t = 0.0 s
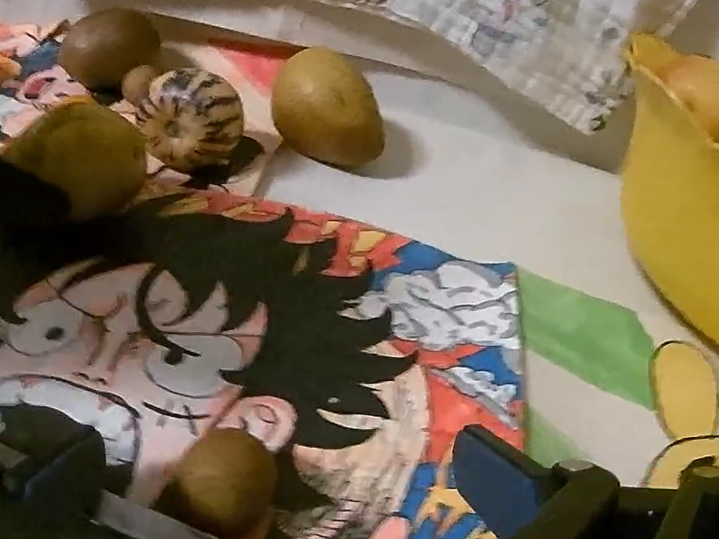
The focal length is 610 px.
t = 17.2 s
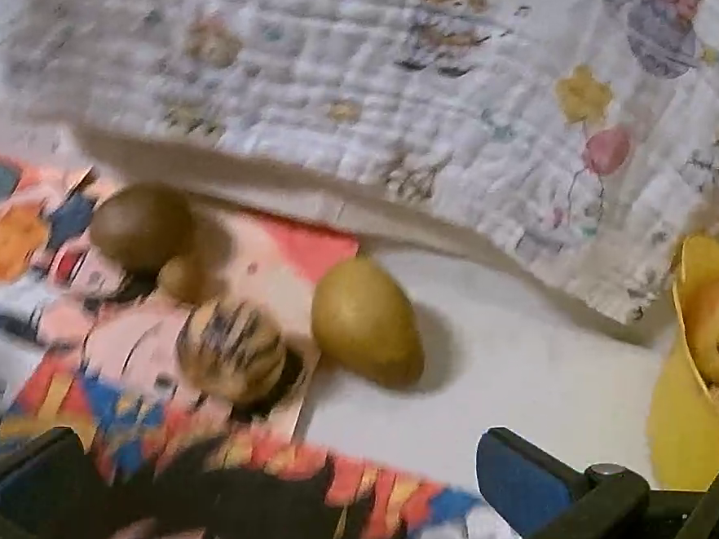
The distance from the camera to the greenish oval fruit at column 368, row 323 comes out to 303 mm.
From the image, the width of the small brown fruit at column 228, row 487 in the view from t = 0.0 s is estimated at 28 mm.
